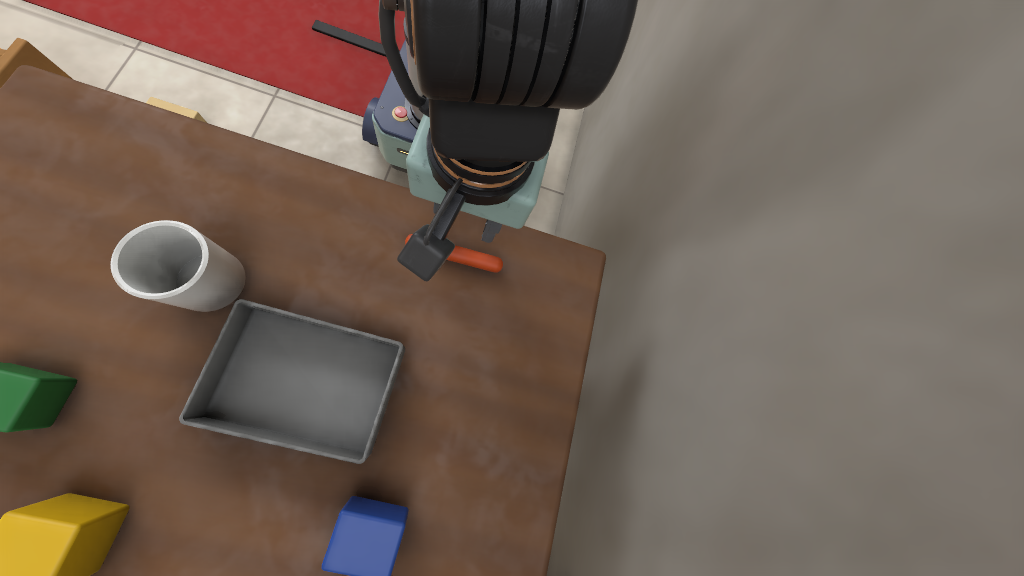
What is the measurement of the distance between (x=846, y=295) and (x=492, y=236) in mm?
266

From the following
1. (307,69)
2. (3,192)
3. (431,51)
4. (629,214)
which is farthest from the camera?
(307,69)

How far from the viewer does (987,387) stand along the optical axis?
0.563ft

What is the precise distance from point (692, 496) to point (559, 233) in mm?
946

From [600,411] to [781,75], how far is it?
45.7 cm

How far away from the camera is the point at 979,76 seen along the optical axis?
0.690 feet

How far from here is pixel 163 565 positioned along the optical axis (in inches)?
10.92

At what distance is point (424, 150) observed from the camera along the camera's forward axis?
0.233 meters

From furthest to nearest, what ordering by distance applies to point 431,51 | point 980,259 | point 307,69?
point 307,69, point 980,259, point 431,51

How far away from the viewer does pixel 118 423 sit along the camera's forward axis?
293 millimetres

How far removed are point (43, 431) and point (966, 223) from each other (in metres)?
0.623

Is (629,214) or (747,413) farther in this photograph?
(629,214)

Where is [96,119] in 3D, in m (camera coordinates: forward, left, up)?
(0.344, 0.387, 0.157)

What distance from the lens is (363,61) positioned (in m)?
1.288

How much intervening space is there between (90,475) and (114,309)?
0.129 meters

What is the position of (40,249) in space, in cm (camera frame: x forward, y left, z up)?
(31.0, 39.6, 3.2)

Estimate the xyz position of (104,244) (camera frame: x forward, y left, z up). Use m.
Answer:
(0.321, 0.354, 0.038)

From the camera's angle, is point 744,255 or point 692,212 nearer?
point 744,255

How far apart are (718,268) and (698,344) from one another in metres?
0.081

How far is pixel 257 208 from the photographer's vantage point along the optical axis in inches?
13.89

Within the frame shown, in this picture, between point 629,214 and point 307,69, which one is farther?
point 307,69

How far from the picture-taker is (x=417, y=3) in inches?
4.43

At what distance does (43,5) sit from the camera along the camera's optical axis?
1119 mm
